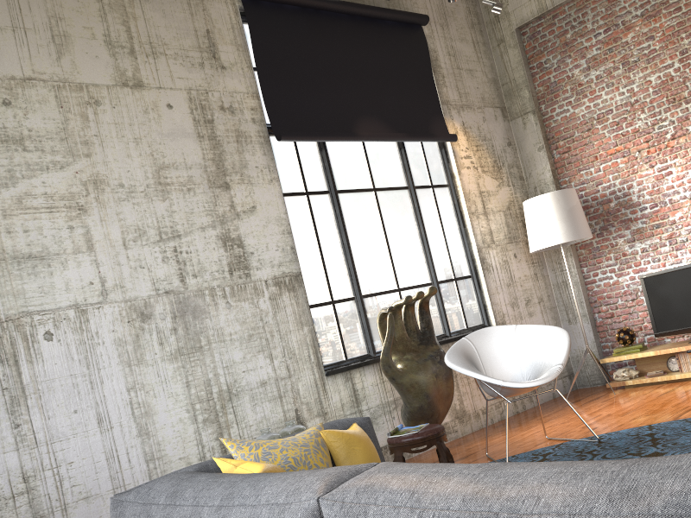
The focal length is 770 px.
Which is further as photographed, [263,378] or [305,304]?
[305,304]

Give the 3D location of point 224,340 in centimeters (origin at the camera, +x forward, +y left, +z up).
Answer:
(604, 96, -65)

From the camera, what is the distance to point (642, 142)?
27.3 feet

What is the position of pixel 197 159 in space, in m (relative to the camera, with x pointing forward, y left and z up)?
(6.29, 1.20, 0.81)

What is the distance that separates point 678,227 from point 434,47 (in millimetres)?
3316

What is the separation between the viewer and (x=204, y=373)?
5852 millimetres

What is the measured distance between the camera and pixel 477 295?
837 centimetres

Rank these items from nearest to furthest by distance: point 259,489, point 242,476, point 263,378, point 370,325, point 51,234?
point 259,489 → point 242,476 → point 51,234 → point 263,378 → point 370,325

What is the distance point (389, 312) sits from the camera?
645 centimetres

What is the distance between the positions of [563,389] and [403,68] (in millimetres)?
4091

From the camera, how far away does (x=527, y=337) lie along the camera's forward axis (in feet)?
20.6

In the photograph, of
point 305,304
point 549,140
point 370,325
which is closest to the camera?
point 305,304

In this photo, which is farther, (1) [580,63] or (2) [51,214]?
(1) [580,63]

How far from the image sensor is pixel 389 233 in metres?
7.72

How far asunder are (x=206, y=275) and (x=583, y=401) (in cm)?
431

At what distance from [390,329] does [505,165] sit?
358cm

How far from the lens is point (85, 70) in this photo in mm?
5825

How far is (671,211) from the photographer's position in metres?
8.17

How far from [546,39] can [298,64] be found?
3413 millimetres

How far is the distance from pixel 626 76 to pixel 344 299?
4.09 meters

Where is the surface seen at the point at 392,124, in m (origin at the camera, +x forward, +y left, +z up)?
(7.93, -0.48, 1.38)

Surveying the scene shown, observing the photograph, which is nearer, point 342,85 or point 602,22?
point 342,85

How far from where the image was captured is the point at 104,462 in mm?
5187
